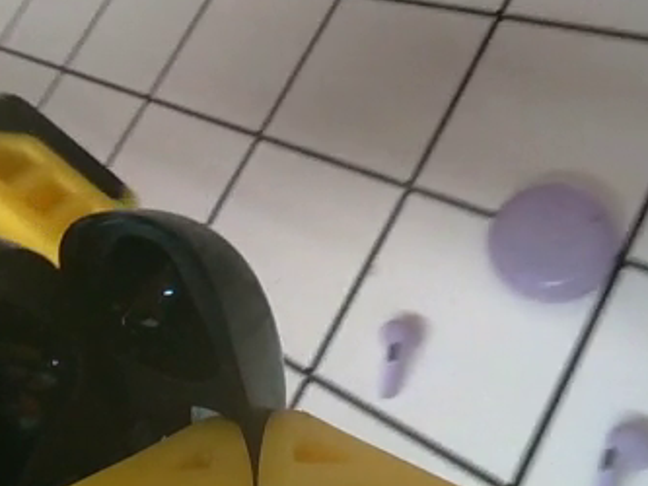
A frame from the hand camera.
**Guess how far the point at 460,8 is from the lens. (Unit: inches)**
About 15.8 in.

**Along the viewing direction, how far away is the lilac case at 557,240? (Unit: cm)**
About 31.1 cm.

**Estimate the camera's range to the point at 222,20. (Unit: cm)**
About 48.0 cm.

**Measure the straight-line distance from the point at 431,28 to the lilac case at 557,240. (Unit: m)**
About 0.149 m.

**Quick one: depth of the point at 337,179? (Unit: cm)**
About 39.3 cm.

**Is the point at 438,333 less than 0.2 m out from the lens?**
Nope.

